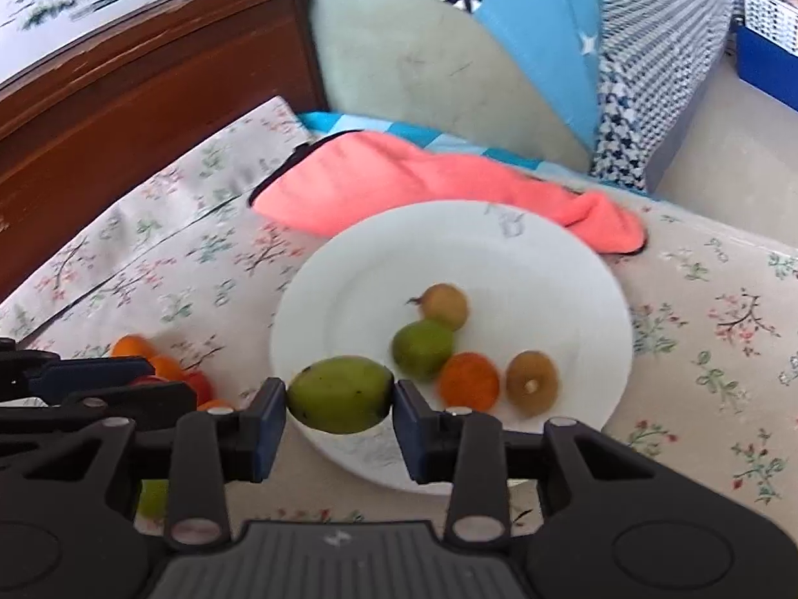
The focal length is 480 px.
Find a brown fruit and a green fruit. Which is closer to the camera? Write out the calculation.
Brown fruit: at (445, 305), depth ~ 25.3 cm
Green fruit: at (340, 395), depth ~ 13.6 cm
Compare the depths: 13.6 < 25.3
Closer: green fruit
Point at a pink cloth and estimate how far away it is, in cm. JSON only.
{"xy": [427, 186], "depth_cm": 34.9}
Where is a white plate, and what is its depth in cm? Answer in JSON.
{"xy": [537, 256], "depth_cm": 28.4}
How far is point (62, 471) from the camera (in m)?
0.07
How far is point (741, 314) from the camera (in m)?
0.23
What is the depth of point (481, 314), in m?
0.27
